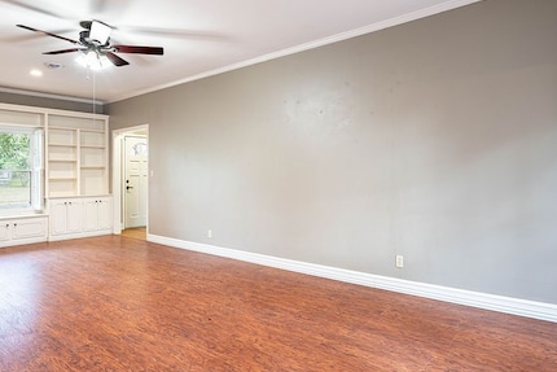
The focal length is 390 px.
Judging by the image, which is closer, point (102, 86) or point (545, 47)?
point (545, 47)

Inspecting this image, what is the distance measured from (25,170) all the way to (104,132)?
165 centimetres

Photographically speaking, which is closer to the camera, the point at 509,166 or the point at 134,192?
the point at 509,166

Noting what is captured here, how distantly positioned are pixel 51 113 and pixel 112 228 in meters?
2.53

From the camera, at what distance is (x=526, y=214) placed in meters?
3.31

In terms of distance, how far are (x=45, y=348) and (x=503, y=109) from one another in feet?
13.5

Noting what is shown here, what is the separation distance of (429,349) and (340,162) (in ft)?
7.47

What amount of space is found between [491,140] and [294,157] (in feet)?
7.38

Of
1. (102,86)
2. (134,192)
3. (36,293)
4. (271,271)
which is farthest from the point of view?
(134,192)

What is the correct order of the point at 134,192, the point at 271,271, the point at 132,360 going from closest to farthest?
the point at 132,360 < the point at 271,271 < the point at 134,192

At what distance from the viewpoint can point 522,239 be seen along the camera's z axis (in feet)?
10.9

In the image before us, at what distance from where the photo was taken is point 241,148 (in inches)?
220

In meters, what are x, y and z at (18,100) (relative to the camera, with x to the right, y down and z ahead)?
(-4.85, -1.59, 7.13)

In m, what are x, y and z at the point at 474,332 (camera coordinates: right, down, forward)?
(1.53, 1.14, 3.04)

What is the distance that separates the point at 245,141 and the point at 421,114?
8.27 feet

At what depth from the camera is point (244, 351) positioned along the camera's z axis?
2.71 m

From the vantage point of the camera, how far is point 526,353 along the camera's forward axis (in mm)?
2696

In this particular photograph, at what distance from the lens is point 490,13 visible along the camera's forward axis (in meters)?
3.48

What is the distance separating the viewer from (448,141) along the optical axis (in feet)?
12.2

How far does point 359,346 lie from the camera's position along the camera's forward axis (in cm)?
279

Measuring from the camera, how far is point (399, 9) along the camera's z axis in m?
3.78

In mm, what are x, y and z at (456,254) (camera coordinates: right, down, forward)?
(1682, 650, 3679)

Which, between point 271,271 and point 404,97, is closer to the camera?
point 404,97
